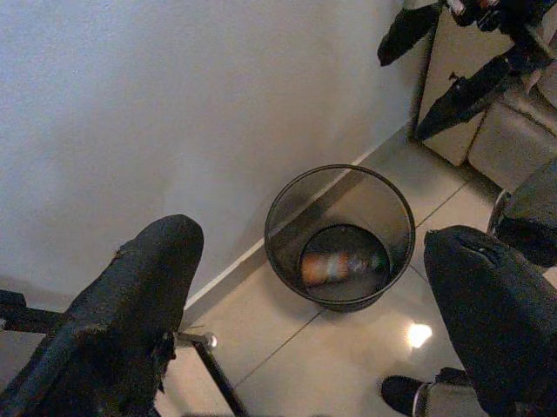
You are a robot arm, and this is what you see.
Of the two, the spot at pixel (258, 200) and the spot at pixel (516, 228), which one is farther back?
spot at pixel (258, 200)
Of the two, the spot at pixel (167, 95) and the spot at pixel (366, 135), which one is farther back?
spot at pixel (366, 135)
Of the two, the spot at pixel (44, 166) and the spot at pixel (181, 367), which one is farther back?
spot at pixel (181, 367)
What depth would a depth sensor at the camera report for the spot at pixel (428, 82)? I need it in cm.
74.5
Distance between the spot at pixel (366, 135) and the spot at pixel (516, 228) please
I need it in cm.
44.6
